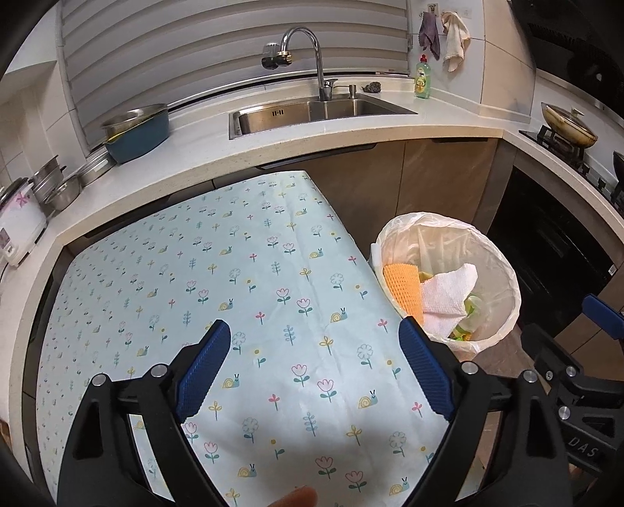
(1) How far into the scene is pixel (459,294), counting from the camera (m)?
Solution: Around 0.314m.
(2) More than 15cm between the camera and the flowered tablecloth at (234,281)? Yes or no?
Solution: Yes.
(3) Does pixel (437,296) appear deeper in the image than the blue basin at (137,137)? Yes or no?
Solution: No.
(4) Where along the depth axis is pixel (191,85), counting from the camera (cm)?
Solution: About 73.4cm.
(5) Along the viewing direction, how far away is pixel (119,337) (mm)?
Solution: About 250mm from the camera.
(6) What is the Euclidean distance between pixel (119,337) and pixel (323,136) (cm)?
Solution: Around 54.8cm.
